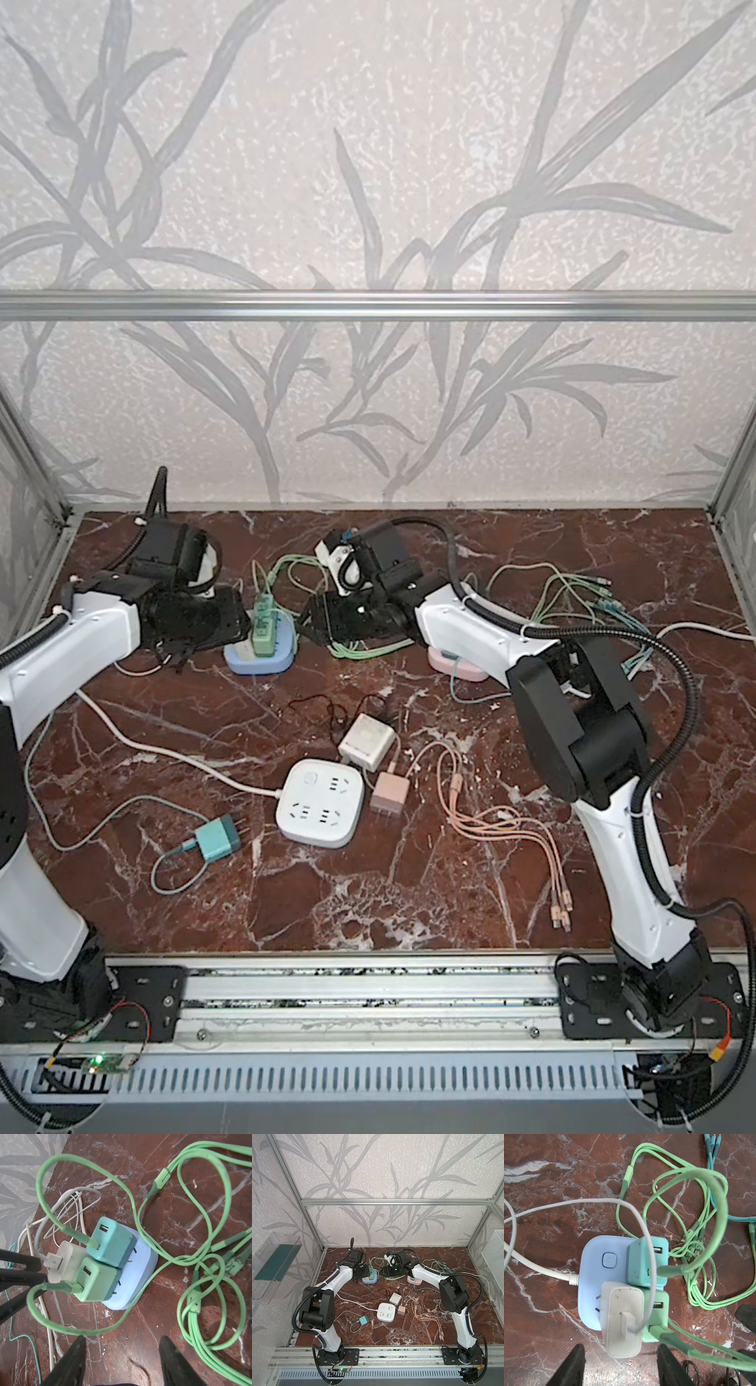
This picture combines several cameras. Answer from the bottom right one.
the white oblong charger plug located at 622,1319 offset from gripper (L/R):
Right: 0.2 cm.
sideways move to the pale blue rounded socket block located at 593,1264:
Left: 2.4 cm.
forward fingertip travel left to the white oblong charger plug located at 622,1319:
1.6 cm.
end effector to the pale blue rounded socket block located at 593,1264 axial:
6.4 cm.
